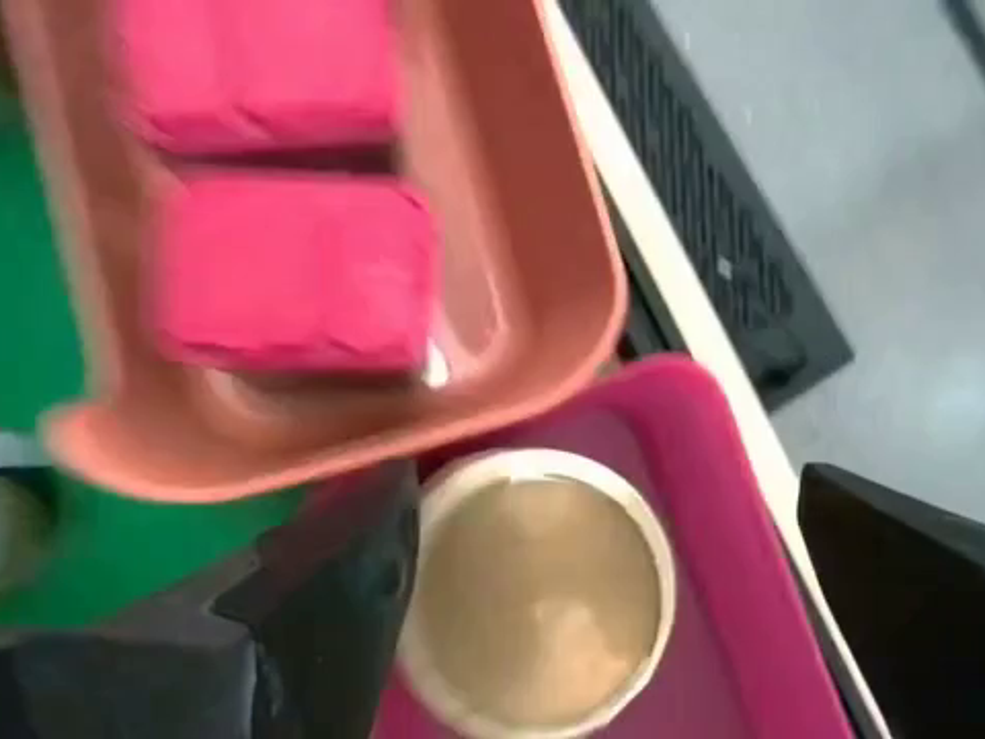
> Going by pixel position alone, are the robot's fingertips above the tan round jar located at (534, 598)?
Yes.
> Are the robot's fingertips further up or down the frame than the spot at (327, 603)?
Up.
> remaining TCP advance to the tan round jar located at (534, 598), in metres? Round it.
0.01m.
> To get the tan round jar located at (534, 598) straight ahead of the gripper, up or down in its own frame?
Down.
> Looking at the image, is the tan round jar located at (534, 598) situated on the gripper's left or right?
Left.
